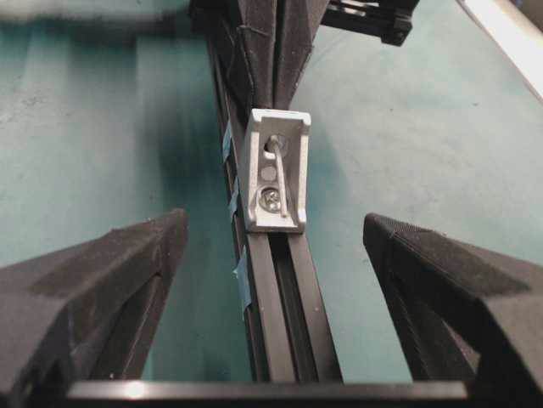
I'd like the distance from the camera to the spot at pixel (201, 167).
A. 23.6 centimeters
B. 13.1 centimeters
A

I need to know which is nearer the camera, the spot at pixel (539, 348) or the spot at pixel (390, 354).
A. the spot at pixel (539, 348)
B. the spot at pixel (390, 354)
A

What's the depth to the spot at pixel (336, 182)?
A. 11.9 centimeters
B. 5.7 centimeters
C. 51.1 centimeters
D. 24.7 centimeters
D

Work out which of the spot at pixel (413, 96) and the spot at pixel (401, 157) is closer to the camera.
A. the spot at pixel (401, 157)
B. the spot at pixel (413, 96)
A

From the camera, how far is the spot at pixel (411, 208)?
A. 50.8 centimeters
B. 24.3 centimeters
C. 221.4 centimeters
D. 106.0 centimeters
B

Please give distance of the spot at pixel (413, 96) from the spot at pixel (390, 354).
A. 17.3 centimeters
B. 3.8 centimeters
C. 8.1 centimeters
A

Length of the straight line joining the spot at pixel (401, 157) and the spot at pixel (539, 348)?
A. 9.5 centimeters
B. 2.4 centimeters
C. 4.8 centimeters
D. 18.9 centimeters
D

